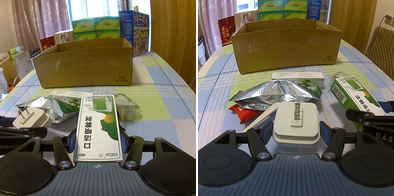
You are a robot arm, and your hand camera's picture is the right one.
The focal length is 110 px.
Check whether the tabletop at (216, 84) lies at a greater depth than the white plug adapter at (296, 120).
yes

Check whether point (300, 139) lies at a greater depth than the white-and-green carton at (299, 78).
no

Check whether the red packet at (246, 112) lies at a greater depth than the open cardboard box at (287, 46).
no

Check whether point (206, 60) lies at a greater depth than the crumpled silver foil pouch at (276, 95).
yes

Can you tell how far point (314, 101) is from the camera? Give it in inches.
That's 8.0 inches.

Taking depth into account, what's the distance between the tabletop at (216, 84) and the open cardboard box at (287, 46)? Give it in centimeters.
Straight line: 24.4 centimeters.

